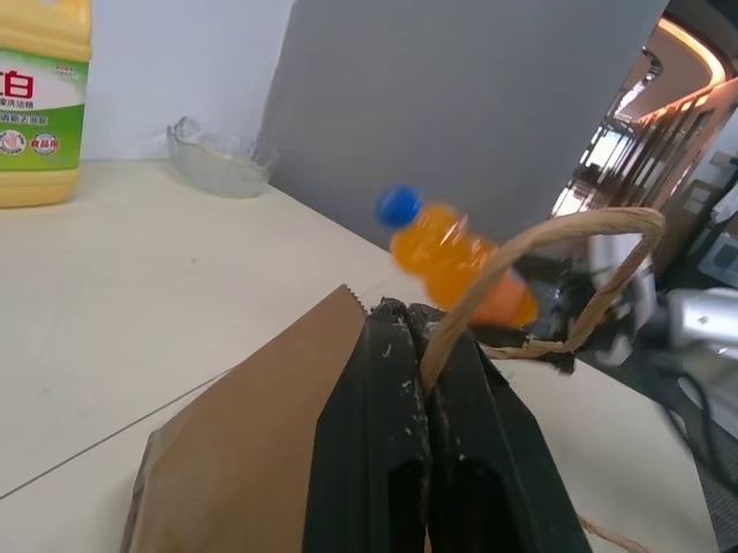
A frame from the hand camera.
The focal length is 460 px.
Operator: the depth at pixel (x=39, y=394)? A rough figure will do.
Robot: ~27 centimetres
Operator: For this image, is the camera closer to pixel (x=249, y=97) or not, when compared with pixel (x=42, y=121)? Reply YES or NO.
Robot: NO
Operator: Compute the depth of pixel (x=656, y=309) in camera coordinates. A rough figure will do.
Robot: ~31 centimetres
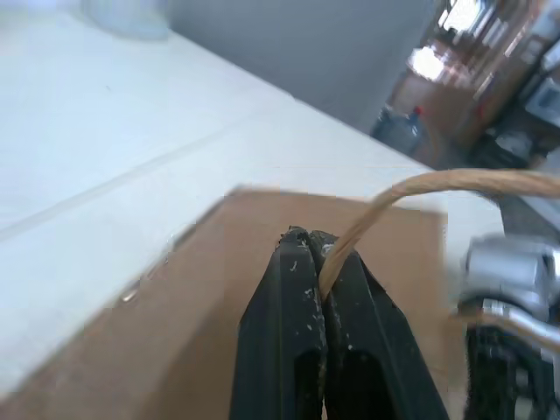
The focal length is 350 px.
Operator: the depth at pixel (x=235, y=129)? A rough figure will do.
Robot: ~44 centimetres
Operator: For this image, is the camera closer to pixel (x=156, y=220) or not, when compared with pixel (x=173, y=164)? Reply YES or NO.
Robot: YES
Operator: Compute the depth of pixel (x=82, y=22) in camera coordinates. A rough figure will do.
Robot: ~53 centimetres
